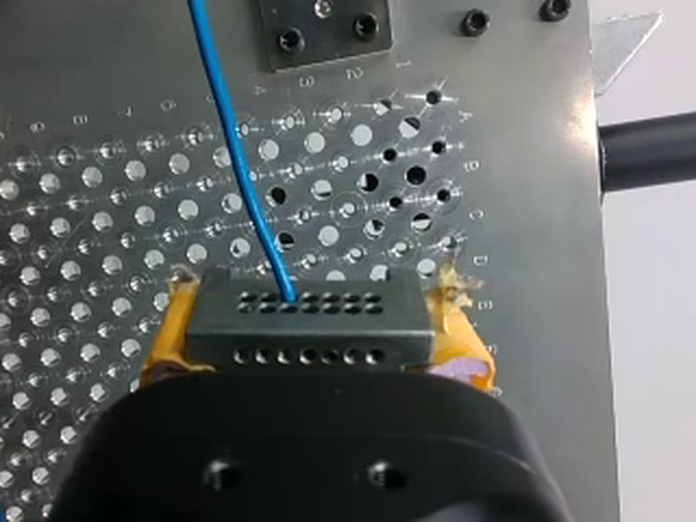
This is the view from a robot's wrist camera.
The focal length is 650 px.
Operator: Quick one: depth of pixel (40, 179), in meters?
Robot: Somewhere near 0.286 m.
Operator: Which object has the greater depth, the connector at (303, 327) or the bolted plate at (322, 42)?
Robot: The bolted plate is farther.
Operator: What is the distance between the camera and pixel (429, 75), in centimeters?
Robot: Estimated at 26.9 cm.
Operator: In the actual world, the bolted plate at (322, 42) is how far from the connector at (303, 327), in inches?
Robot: Somewhere around 7.2 in.
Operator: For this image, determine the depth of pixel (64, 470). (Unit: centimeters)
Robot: That's 31.5 cm.
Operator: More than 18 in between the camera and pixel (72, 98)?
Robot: no
